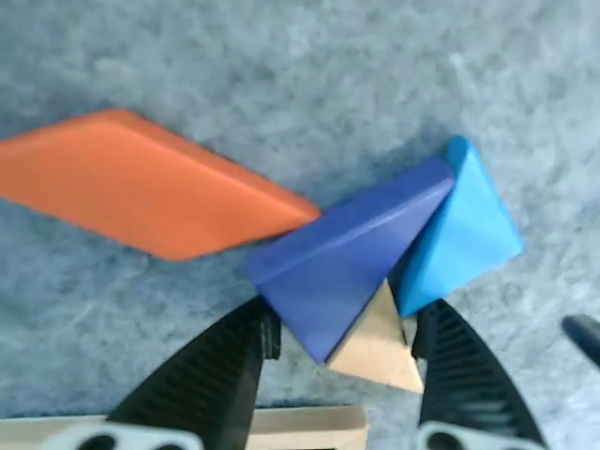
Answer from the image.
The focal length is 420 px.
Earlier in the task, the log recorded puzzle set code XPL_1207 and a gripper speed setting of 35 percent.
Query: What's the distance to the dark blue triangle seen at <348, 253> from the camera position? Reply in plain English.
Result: It's roughly 3.6 in from the lens.
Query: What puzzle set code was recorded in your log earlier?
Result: The recorded puzzle set code was XPL_1207.
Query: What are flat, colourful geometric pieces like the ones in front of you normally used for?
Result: Making shape puzzles or patterns
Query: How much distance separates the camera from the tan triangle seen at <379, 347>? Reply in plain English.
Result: Looks like 4.6 in.
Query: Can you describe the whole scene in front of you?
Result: Several coloured geometric pieces lie on a mottled grey surface, including an orange parallelogram, blue triangles and a tan piece. My black gripper fingers reach in from the bottom, close to the blue and tan pieces. Part of a pale, straight-edged object shows at the lower left.
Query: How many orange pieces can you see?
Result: Just one
